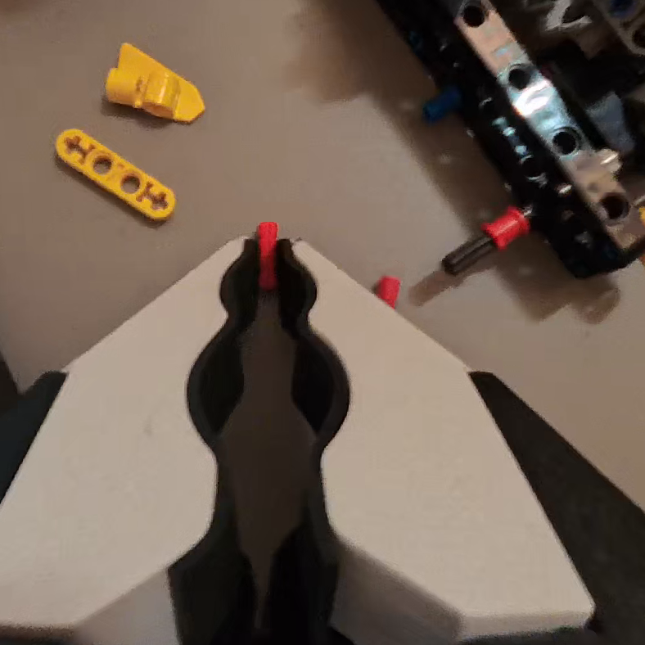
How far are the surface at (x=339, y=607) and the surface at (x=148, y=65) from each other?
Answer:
13.0 cm
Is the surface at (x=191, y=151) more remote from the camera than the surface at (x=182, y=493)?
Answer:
yes
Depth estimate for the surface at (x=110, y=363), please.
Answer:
9.5 cm
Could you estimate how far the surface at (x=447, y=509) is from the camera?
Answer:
7.7 cm
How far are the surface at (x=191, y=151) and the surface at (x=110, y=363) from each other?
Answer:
7.6 cm
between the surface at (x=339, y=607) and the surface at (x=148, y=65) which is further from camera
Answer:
the surface at (x=148, y=65)
